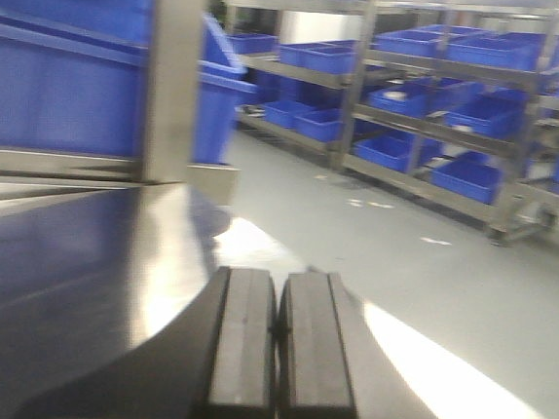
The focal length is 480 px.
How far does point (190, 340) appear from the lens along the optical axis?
0.286 feet

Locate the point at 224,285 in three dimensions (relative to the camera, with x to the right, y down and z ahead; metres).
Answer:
(-0.012, 0.017, 0.109)

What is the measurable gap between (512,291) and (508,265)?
0.917 feet

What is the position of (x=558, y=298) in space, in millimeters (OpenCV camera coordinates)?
(1249, 398, 2219)

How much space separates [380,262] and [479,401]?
2011 millimetres

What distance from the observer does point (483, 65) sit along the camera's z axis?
8.904 ft

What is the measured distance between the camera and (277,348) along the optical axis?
91 mm

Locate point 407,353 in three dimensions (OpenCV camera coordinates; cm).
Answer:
(10.1, 11.4, 39.1)

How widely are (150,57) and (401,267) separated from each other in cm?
190.3

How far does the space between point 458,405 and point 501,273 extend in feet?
7.39

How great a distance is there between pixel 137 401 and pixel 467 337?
1985mm

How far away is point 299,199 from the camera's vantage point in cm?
295.8

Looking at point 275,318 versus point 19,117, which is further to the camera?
point 19,117

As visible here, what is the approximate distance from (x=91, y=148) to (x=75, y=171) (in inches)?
1.79

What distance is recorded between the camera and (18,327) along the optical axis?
351 millimetres

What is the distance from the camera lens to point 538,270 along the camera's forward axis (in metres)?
2.46

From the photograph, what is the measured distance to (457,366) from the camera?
1.260ft

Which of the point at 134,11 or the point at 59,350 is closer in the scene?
the point at 59,350

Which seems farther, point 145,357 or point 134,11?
point 134,11

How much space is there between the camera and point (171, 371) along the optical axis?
76 mm

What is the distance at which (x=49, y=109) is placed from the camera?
62.4cm

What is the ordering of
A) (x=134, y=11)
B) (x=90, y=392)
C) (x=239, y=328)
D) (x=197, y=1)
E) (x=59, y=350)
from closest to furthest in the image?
(x=90, y=392), (x=239, y=328), (x=59, y=350), (x=197, y=1), (x=134, y=11)

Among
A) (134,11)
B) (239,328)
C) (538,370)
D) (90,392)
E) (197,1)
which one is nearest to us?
(90,392)
